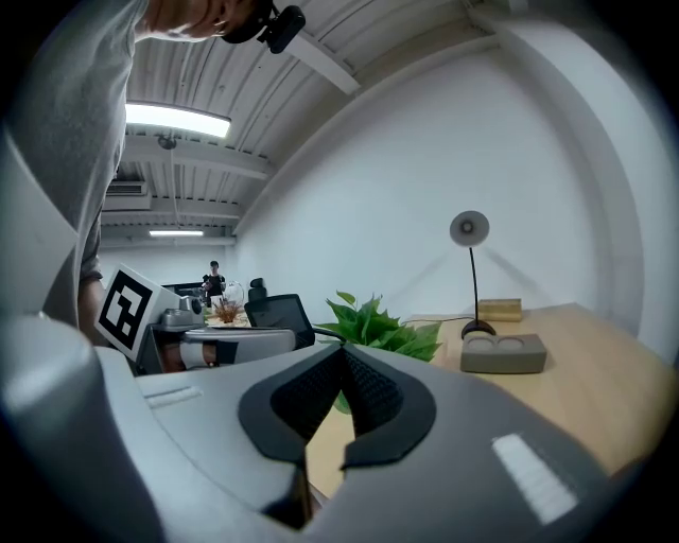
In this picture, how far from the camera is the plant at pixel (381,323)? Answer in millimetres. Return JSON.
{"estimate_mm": 250}
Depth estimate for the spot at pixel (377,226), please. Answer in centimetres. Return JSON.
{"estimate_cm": 112.1}
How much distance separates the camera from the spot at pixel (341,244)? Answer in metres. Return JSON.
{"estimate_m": 1.364}
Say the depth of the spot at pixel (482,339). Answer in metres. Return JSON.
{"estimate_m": 0.359}
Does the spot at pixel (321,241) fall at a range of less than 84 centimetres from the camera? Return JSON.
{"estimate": false}
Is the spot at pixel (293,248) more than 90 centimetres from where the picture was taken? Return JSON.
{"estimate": true}
